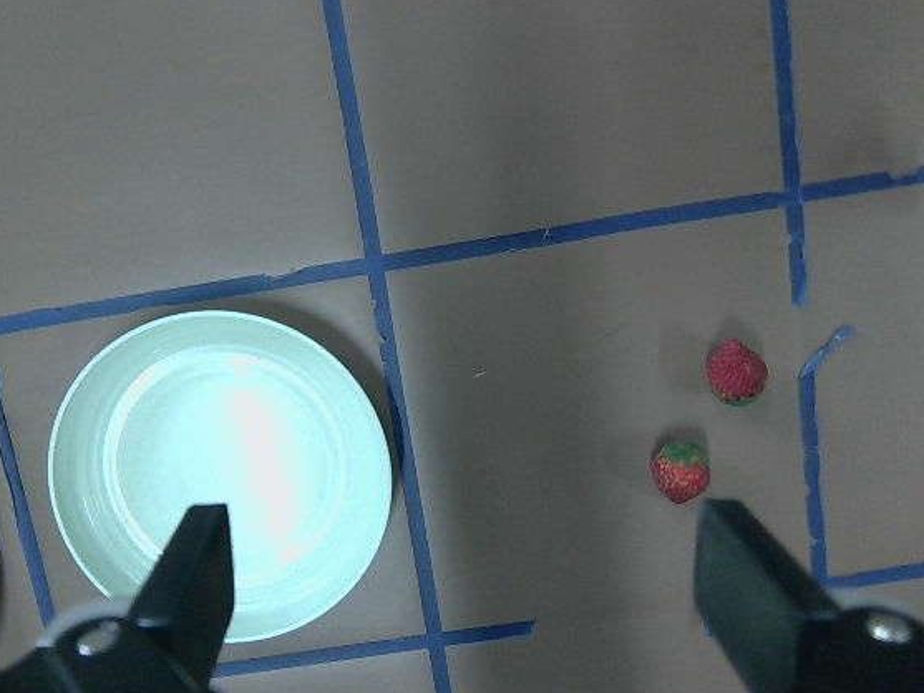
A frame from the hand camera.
[request] How far is the strawberry located at [679, 466] laterally from where the fingertips are? (Unit: inches) Roughly is fine.
[reply] 5in right
[request] How far is the plate located at [206, 405] laterally from where the fingertips are? (Unit: inches) Roughly is fine.
[reply] 5in left
